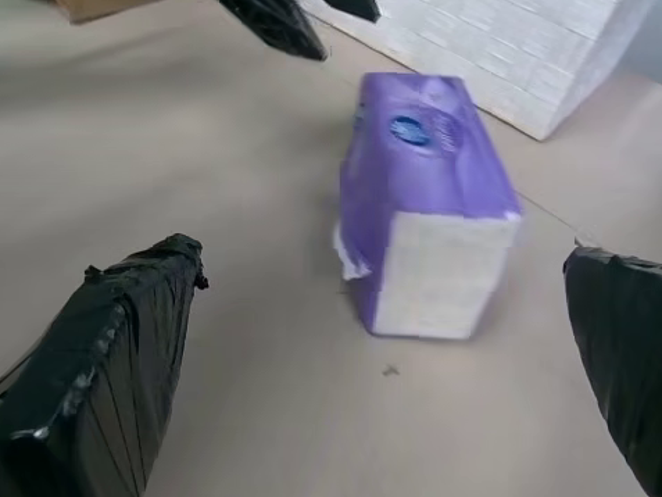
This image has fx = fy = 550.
The packet located at (428, 203) and the spot at pixel (333, 364) sit about 9 centimetres from each other.
The spot at pixel (423, 10) and the spot at pixel (605, 2) are 15 centimetres apart.
Between the spot at pixel (289, 43) and the packet located at (428, 203), the one more in the foreground is the packet located at (428, 203).
